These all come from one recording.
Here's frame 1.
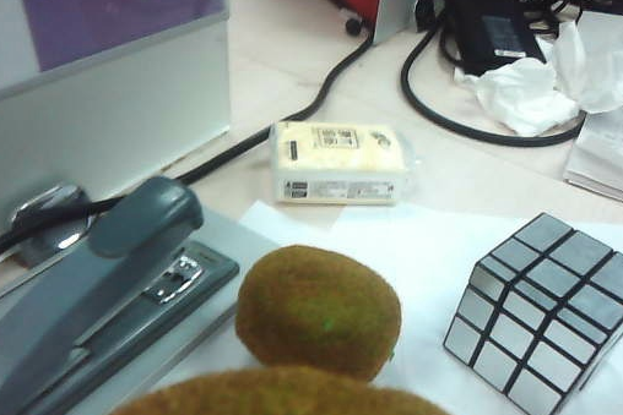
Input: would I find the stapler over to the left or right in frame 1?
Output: Left
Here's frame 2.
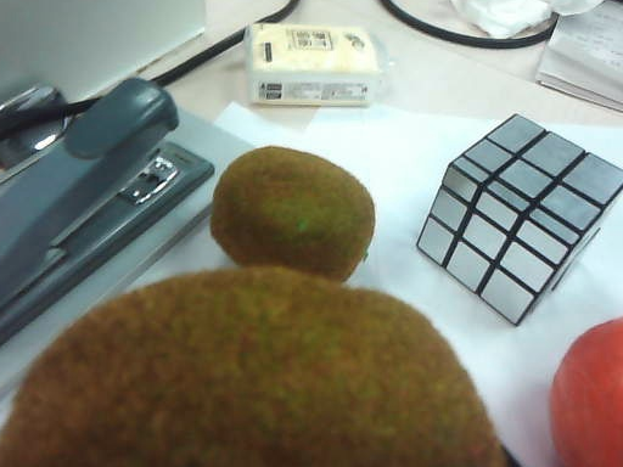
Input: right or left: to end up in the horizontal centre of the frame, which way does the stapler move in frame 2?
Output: Right
